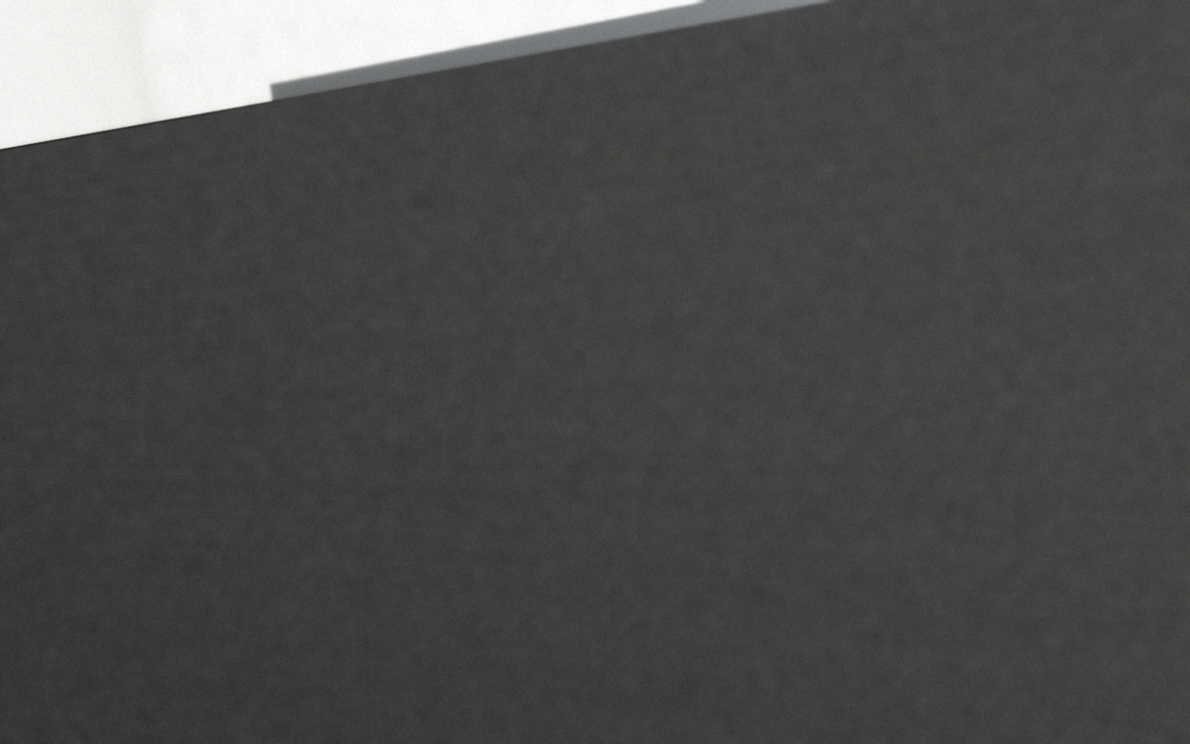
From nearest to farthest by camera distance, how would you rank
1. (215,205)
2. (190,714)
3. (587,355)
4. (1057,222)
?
(1057,222)
(587,355)
(215,205)
(190,714)

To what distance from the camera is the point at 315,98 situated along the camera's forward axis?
0.175m

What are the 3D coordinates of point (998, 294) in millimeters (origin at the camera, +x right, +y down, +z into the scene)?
(36, -7, 137)

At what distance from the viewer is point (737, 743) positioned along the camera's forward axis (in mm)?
162

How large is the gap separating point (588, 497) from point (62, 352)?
84 mm

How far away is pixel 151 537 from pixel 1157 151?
13.8cm

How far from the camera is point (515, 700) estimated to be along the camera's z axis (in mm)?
177

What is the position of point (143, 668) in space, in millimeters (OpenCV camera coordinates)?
(-62, 41, 213)

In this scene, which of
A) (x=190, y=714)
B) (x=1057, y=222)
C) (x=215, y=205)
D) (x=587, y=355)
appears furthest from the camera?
(x=190, y=714)

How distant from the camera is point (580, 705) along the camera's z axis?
0.564 ft

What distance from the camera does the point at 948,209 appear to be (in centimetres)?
13.8

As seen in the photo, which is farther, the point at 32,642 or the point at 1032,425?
the point at 32,642

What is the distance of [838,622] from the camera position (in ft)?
0.499

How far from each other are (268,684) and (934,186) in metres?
0.110

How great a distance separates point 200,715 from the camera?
208 mm

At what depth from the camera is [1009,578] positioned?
0.465ft

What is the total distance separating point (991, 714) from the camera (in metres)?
0.145

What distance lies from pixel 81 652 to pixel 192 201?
0.072 meters

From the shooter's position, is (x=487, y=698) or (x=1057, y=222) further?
(x=487, y=698)

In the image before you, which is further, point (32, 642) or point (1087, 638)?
point (32, 642)

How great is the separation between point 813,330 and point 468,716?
66 mm

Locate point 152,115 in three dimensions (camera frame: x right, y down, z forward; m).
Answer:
(-0.980, -0.568, 3.435)
